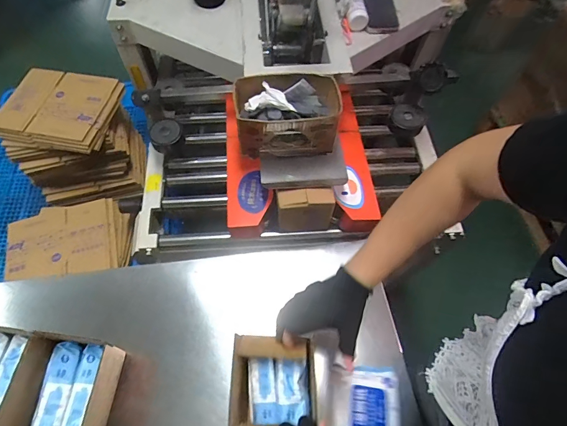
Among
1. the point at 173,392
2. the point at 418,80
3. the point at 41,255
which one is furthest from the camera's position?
the point at 41,255

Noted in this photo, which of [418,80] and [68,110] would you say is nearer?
[418,80]

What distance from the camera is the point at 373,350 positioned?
734 millimetres

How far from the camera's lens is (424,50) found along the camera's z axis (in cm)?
101.9

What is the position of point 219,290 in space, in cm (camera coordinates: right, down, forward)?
(-13.3, 15.9, 73.3)

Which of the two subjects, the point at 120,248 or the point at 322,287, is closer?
the point at 322,287

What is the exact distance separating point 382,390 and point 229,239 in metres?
0.412

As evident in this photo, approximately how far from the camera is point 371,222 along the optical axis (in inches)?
31.30

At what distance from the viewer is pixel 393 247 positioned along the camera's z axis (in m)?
0.511

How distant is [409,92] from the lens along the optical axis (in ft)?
2.962

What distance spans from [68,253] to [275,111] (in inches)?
26.18

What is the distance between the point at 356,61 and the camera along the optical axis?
0.864 metres

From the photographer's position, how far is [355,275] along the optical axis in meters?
0.531

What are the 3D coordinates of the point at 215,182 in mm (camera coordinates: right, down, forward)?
(-170, -77, 875)

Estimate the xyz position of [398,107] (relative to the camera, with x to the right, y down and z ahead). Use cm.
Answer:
(27.5, -25.3, 87.0)

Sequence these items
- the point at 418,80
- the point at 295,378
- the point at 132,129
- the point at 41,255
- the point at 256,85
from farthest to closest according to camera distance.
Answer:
1. the point at 132,129
2. the point at 41,255
3. the point at 418,80
4. the point at 256,85
5. the point at 295,378

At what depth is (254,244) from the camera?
81.6cm

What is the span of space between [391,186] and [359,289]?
431 millimetres

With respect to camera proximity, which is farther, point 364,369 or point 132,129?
point 132,129

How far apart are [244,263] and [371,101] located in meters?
0.628

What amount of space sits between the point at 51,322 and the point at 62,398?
214 mm

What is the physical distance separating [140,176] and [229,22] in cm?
53.6

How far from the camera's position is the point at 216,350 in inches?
26.29
